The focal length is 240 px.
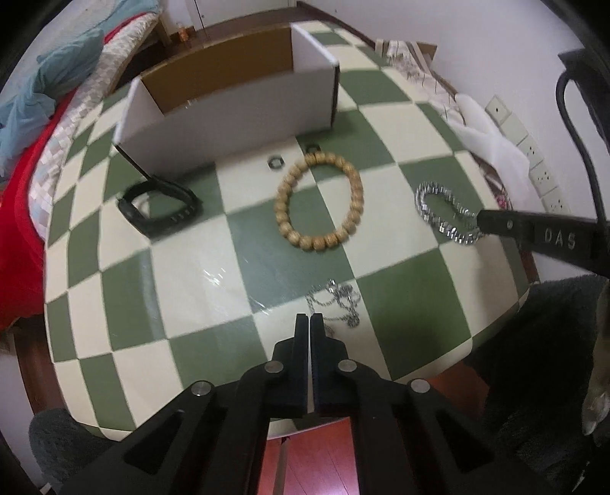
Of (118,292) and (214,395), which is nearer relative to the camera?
(214,395)

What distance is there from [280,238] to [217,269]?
53 mm

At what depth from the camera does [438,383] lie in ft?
1.748

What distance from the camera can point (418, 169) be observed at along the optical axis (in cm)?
18.6

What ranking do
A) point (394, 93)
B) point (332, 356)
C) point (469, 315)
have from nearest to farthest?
point (332, 356) → point (469, 315) → point (394, 93)

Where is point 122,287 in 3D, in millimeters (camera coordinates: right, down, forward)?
(-169, 26, 164)

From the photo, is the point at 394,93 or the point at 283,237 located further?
the point at 394,93

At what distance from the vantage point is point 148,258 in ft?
0.559

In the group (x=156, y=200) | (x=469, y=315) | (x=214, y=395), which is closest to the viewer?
(x=214, y=395)

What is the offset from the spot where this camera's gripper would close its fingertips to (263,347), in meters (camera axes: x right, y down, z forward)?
(-0.030, 0.027, 0.023)

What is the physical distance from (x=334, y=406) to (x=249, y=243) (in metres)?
0.132

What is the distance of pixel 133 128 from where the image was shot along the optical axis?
0.140 m

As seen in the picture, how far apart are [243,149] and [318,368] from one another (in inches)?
7.39

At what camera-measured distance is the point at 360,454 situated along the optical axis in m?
0.043

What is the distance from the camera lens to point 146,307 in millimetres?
160

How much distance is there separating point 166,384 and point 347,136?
0.881ft

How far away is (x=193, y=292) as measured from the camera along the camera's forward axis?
0.163 metres

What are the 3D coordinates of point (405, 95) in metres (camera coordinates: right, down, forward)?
(0.118, -0.196, 0.213)

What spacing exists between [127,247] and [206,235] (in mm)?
90

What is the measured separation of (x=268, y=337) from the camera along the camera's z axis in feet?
0.509

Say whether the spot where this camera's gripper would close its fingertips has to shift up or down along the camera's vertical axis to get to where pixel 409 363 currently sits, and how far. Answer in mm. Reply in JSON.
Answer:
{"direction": "down", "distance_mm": 43}

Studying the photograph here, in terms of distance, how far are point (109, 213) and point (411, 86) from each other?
392 millimetres

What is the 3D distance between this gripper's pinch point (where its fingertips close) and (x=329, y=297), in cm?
3.6

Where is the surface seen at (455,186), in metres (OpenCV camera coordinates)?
(0.141, -0.069, 0.182)

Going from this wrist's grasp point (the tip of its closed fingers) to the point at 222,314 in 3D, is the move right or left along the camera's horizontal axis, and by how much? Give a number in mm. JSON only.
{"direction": "left", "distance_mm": 61}

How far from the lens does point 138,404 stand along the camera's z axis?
13.9 centimetres
